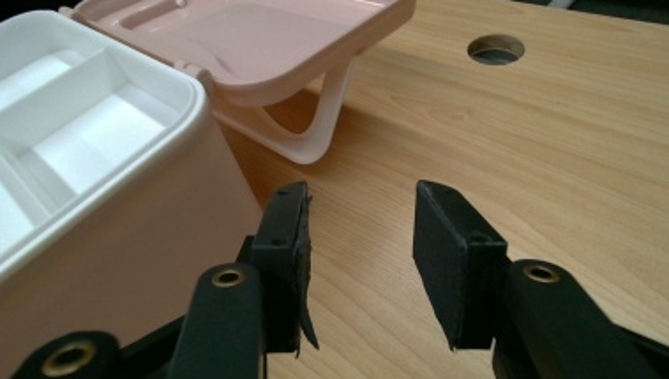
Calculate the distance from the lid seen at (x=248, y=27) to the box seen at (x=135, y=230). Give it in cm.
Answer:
18.8 centimeters
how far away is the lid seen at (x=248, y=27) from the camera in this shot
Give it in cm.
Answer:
28.3 centimeters
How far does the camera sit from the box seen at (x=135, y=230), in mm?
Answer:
156 millimeters
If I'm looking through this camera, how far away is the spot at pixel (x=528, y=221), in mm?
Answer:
243 millimeters
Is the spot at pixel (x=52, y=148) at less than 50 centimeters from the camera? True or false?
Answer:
true
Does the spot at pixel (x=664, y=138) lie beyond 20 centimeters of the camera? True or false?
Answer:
true
